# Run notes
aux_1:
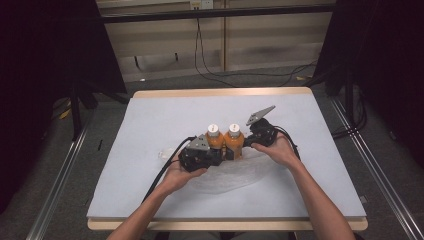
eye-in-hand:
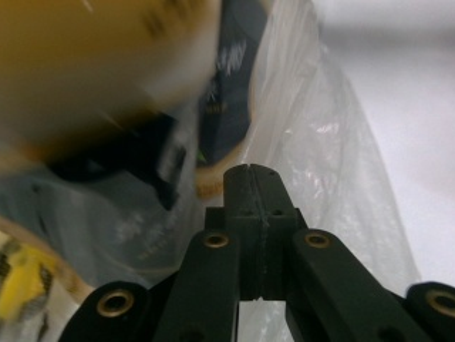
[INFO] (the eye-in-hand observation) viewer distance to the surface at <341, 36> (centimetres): 25
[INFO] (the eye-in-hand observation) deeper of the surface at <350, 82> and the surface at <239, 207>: surface at <350, 82>
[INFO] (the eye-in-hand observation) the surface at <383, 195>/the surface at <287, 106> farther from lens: surface at <287, 106>
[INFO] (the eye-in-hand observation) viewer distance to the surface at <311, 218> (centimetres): 16
